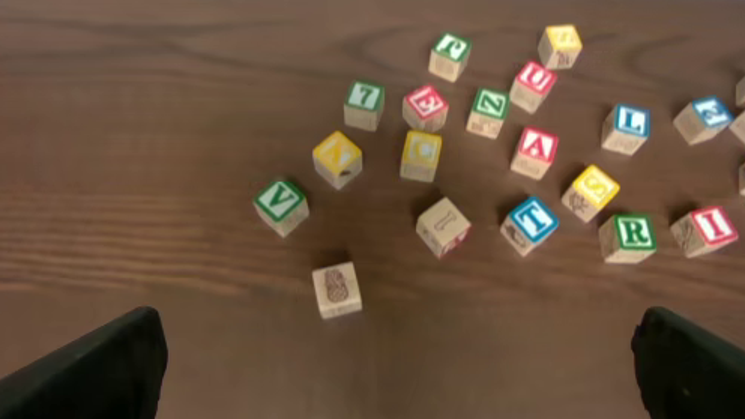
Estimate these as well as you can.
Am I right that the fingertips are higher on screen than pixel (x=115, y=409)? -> Yes.
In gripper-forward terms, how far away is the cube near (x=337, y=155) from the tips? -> The gripper's remaining advance to be level with the cube near (x=337, y=155) is 293 millimeters.
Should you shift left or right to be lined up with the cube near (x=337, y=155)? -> With respect to the fingers, the cube near (x=337, y=155) is located on the left.
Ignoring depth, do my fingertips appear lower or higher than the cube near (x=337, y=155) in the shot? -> The fingertips are lower in the shot.
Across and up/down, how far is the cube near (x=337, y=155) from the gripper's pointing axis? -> The sideways and vertical offset from the gripper's axis to the cube near (x=337, y=155) is 47 millimeters to the left and 98 millimeters down.
